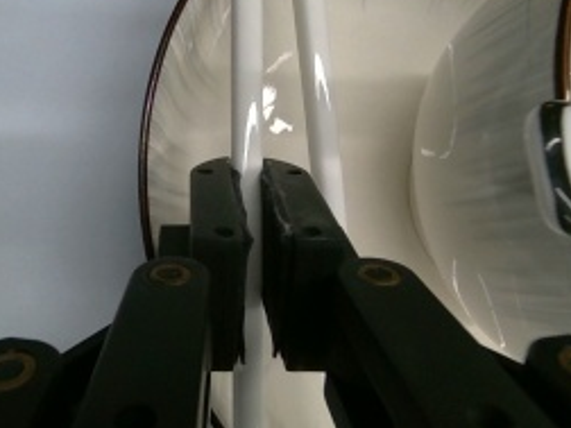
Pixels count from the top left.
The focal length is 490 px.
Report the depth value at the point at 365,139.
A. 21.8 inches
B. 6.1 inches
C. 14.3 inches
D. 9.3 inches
B.
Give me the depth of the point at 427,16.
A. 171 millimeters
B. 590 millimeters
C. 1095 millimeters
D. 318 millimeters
A.
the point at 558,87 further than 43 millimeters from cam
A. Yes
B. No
A.
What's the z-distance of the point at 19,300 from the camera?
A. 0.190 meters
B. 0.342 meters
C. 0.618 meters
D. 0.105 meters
D.
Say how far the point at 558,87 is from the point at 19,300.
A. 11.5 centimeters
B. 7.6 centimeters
A.
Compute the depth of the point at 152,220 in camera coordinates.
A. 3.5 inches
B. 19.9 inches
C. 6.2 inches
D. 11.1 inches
A.
